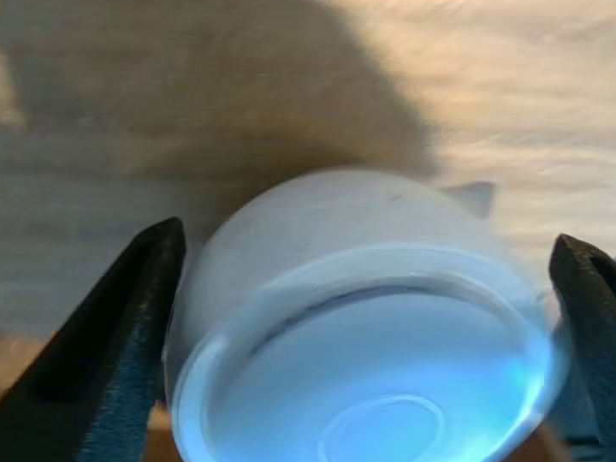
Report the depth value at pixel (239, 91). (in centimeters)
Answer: About 12.8 cm.
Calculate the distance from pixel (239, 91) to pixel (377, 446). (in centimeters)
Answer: 8.2 cm
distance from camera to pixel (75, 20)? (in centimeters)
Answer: Maybe 11.7 cm.
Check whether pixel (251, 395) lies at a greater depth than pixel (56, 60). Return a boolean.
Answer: False
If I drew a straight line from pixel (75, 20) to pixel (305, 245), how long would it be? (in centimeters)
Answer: About 6.9 cm, straight-line.
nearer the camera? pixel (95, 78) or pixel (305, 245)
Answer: Pixel (305, 245) is in front.
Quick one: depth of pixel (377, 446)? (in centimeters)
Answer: Around 10.4 cm.
